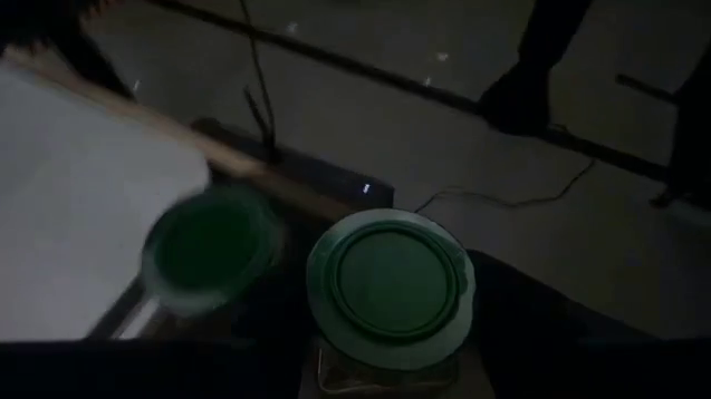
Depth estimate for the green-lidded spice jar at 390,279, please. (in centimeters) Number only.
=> 9.4
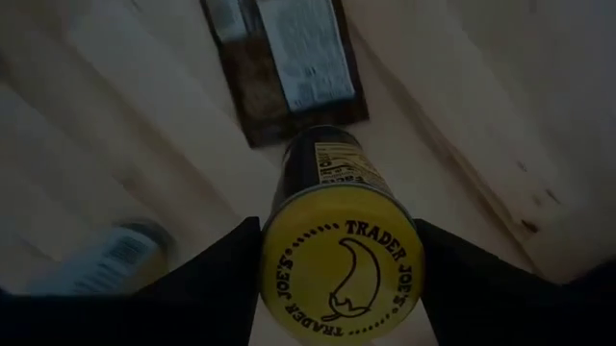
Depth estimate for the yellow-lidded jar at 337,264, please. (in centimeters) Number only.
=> 8.5
